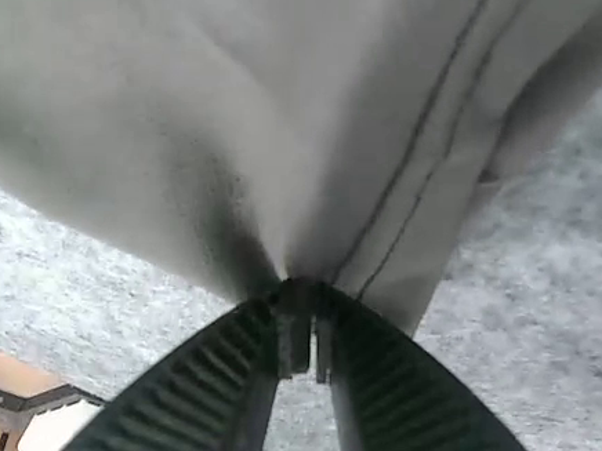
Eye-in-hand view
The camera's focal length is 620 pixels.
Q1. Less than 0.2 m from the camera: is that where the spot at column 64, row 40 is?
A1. Yes.

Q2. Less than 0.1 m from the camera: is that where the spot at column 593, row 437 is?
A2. No.

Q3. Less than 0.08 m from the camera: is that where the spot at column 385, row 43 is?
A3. No.

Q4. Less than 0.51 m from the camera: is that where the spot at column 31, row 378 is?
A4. Yes.

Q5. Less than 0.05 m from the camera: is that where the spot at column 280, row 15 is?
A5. No.

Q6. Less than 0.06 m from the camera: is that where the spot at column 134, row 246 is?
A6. No.

